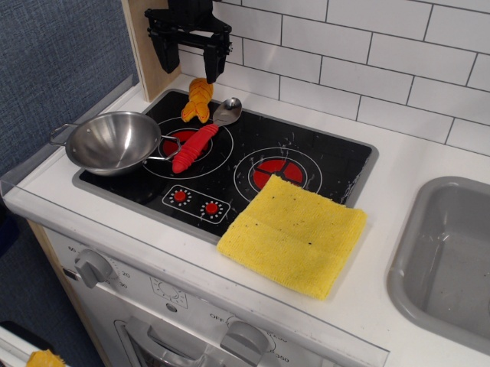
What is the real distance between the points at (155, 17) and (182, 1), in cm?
4.8
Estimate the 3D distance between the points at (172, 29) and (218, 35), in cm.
6.0
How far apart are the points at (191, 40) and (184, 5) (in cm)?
4.4
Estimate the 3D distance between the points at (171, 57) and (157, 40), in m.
0.03
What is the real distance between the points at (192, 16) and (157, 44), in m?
0.06
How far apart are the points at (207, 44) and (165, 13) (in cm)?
6.0
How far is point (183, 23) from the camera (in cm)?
48.3
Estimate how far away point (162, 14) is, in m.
0.50
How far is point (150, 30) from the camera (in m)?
0.52
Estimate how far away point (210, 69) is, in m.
0.51
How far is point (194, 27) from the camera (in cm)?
48.3
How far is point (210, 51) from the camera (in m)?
0.49
